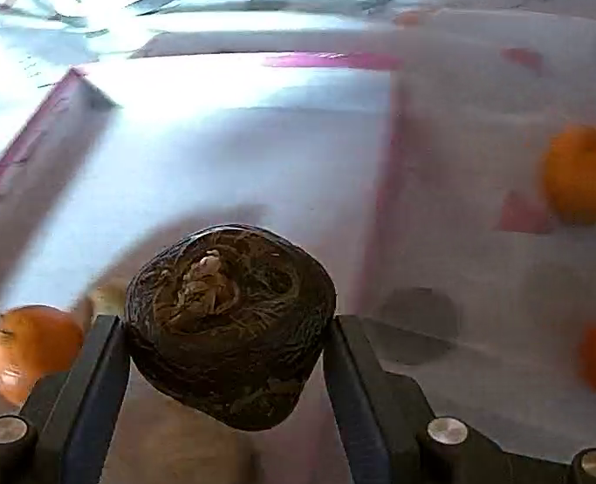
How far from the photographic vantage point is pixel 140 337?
0.365ft

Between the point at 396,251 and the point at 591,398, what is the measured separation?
9.4cm

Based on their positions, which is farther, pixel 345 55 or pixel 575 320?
pixel 345 55

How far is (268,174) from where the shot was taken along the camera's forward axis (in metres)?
0.240

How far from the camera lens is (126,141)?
0.892ft

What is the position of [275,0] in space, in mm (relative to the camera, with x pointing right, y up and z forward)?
(-12, 160, 333)

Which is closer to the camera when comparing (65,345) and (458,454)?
(458,454)

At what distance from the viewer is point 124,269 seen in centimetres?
22.3

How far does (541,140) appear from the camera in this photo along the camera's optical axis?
0.227 metres

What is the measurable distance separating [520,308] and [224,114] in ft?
0.562

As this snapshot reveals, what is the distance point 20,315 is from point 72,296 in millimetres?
44

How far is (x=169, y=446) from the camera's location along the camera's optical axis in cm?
15.0

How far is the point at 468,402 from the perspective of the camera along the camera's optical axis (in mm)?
170

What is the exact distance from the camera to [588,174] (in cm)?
17.8

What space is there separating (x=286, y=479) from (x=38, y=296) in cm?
13.9

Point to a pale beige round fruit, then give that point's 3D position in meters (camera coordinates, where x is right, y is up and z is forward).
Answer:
(195, 461), at (-0.028, -0.065, 0.146)

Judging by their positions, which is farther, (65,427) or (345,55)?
(345,55)

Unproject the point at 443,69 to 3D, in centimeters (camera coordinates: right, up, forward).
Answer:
(7.5, 8.5, 25.4)
